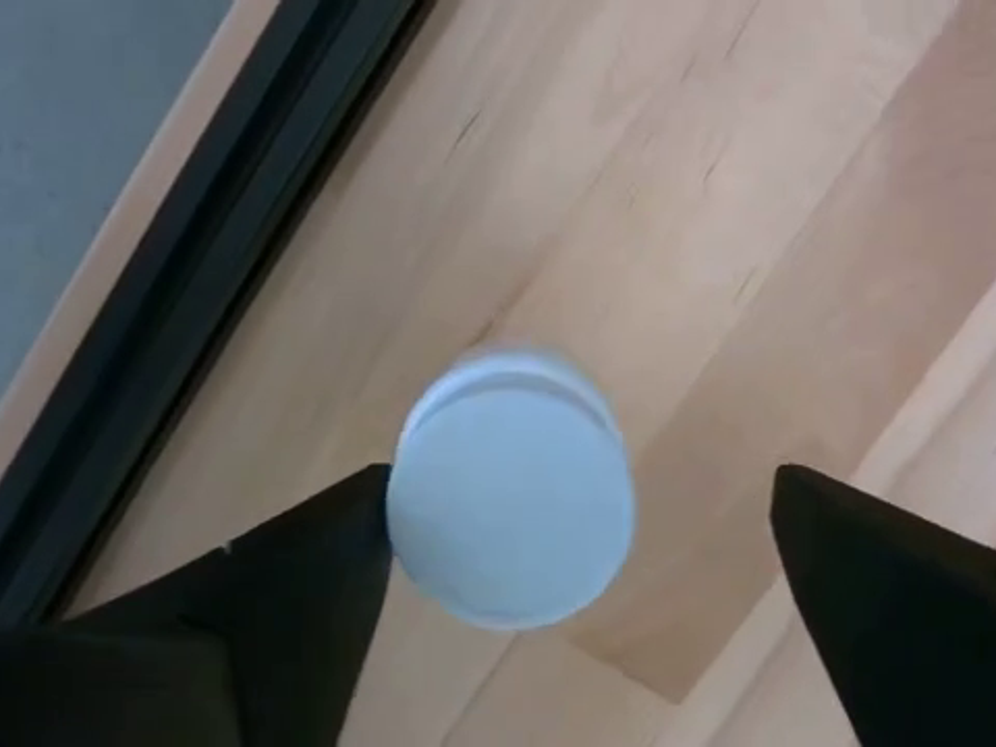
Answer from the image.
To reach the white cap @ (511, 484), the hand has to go left.
